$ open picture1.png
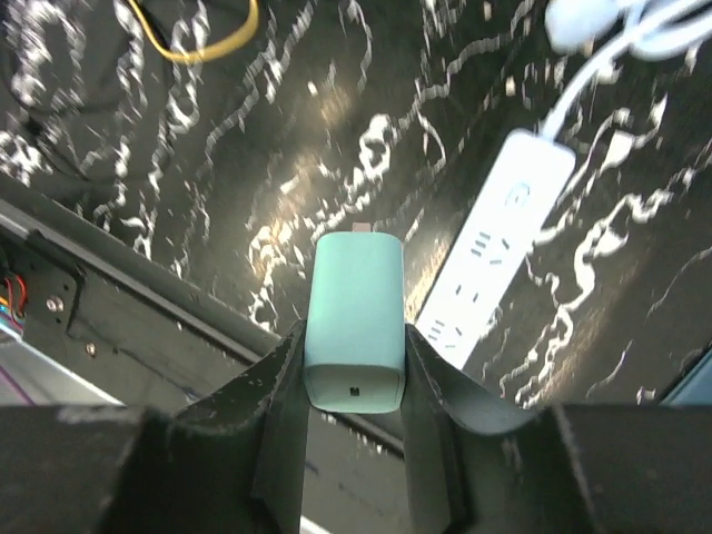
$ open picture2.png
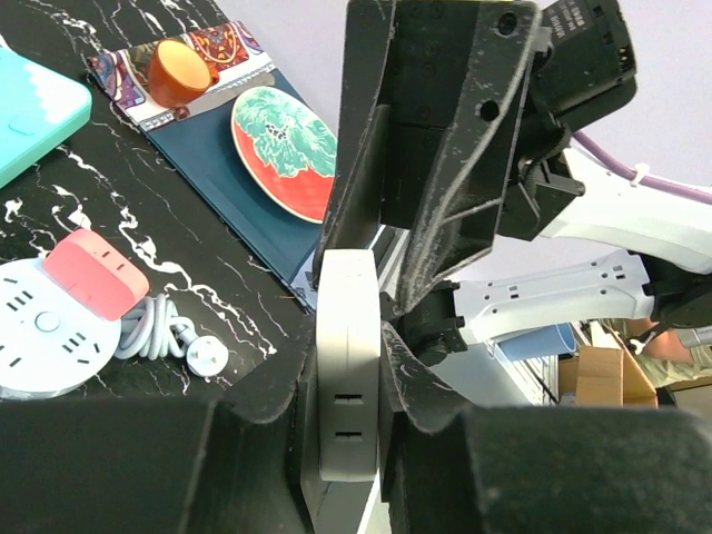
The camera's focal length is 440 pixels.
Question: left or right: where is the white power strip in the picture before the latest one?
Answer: right

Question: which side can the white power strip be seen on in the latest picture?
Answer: left

